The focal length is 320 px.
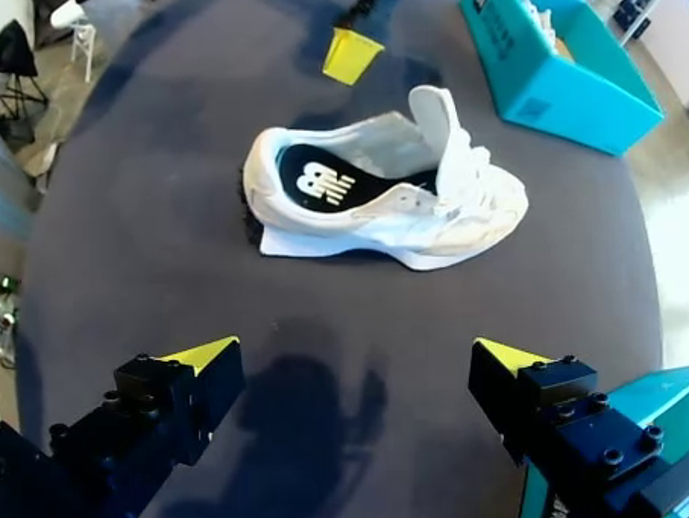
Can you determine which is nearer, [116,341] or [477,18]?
[116,341]

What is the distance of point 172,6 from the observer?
0.403 m

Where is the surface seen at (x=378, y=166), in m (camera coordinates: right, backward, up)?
(0.031, -0.284, 0.085)

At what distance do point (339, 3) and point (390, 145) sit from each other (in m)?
0.393

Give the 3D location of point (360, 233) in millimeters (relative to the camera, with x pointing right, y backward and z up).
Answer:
(13, -254, 20)

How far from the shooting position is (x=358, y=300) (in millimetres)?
307

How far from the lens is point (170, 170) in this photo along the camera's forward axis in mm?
319

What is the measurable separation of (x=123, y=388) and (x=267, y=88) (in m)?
0.393

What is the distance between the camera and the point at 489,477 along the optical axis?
26.7 cm

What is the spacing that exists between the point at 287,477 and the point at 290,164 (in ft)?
0.940

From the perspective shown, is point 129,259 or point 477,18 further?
point 477,18

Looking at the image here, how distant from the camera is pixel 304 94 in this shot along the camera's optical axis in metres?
0.366

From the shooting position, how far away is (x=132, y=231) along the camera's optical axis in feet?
0.973

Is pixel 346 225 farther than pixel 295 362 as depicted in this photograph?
No

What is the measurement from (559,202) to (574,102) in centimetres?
15.1

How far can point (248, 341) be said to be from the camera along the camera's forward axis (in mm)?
286

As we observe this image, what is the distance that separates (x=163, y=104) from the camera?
342 millimetres

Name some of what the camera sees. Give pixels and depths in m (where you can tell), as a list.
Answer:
- black insole [314,181]: 0.257 m
- tongue [451,142]
- shoe [383,181]
